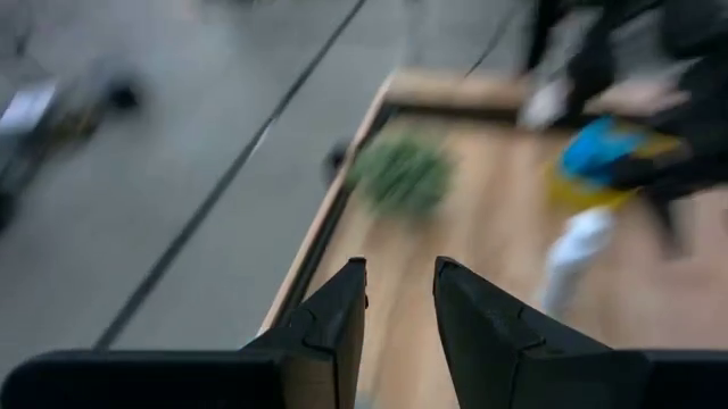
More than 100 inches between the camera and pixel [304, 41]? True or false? true
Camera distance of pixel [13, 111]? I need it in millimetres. The camera is 2613 millimetres from pixel [13, 111].
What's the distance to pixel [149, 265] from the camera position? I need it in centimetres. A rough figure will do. Depth: 186 centimetres.
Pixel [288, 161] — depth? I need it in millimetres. Its depth is about 2231 millimetres.
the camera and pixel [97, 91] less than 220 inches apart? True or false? true
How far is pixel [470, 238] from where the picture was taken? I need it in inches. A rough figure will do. Around 22 inches.
